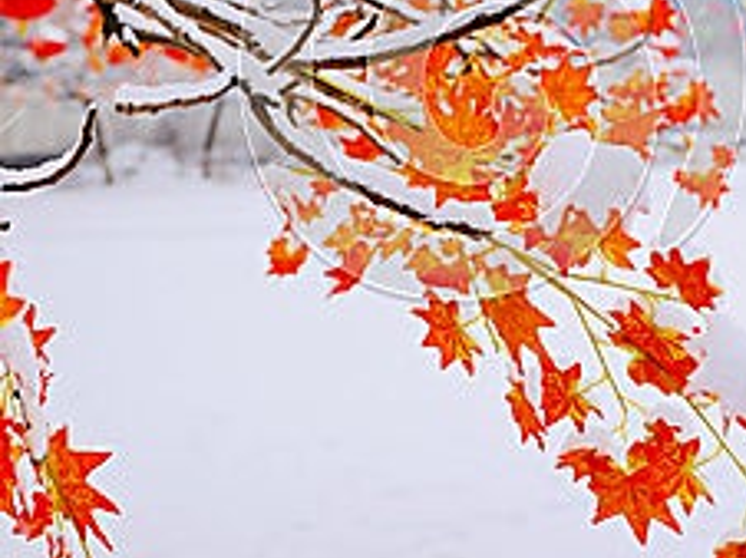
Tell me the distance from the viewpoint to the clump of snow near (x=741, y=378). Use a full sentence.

The clump of snow near (x=741, y=378) appears at a camera distance of 113.5cm.

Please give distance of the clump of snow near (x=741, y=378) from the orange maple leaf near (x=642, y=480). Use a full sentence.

The distance from the clump of snow near (x=741, y=378) to the orange maple leaf near (x=642, y=480) is 10.2cm.

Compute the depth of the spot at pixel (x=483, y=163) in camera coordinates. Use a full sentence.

Looking through the camera, the spot at pixel (x=483, y=163) is about 116.9cm away.

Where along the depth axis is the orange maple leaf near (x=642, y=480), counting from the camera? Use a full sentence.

Seen from the camera, the orange maple leaf near (x=642, y=480) lies at a depth of 119.2cm.

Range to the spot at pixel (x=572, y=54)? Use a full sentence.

Relative to the camera, the spot at pixel (x=572, y=54) sits at a depth of 121.0cm.

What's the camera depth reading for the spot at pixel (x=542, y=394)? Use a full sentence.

Seen from the camera, the spot at pixel (x=542, y=394) lies at a depth of 117.3cm.

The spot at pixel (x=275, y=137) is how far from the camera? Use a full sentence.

The depth of the spot at pixel (x=275, y=137) is 119.3cm.

